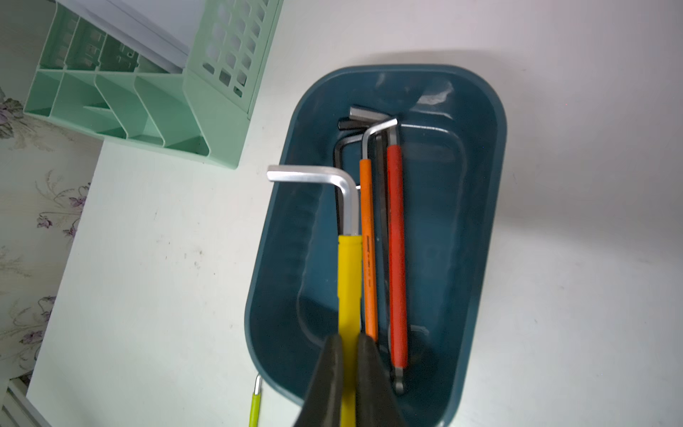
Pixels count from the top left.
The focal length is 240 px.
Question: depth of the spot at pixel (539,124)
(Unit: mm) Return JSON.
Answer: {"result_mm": 205}

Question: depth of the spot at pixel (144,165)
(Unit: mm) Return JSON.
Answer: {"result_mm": 375}

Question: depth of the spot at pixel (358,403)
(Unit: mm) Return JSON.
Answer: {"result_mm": 66}

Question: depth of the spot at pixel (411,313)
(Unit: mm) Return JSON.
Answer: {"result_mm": 213}

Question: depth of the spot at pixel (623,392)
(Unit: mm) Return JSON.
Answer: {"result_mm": 166}

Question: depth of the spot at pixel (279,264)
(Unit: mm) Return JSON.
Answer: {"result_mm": 222}

